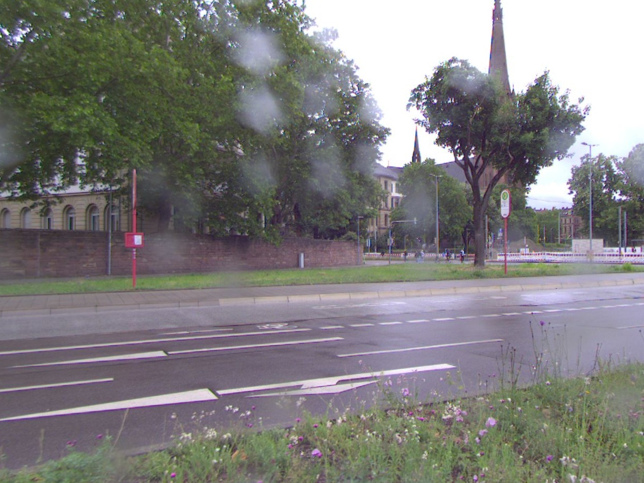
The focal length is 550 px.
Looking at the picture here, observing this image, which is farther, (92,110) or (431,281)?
(92,110)

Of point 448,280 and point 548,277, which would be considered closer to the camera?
point 448,280

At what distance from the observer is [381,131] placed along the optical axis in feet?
134

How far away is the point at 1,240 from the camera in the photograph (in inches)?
1007

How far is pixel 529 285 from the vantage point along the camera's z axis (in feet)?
64.2

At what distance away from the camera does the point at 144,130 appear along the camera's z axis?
25.9 metres

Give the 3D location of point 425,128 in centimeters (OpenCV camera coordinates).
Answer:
(565, -588, 2944)

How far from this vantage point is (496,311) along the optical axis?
1295 centimetres

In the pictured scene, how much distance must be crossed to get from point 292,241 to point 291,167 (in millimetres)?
7229

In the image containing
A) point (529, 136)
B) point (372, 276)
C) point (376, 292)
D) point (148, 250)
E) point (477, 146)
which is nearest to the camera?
point (376, 292)

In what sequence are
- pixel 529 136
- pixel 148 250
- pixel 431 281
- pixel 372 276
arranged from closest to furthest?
pixel 431 281
pixel 372 276
pixel 529 136
pixel 148 250

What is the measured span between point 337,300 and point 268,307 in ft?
6.50

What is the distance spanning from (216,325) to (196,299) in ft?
13.3

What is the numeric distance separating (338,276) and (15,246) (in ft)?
52.7

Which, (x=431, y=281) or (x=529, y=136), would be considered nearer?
(x=431, y=281)

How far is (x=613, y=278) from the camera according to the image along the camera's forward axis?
21634 millimetres

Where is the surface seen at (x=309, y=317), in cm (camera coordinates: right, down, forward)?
(-26, 163, 1226)

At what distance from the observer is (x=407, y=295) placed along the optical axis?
17.4 meters

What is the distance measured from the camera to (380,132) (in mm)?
40725

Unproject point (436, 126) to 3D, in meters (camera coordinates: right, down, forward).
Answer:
(6.05, -5.83, 28.68)

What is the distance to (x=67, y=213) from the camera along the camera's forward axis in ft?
162

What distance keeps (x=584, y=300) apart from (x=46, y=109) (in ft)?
66.8

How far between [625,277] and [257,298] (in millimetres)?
15580
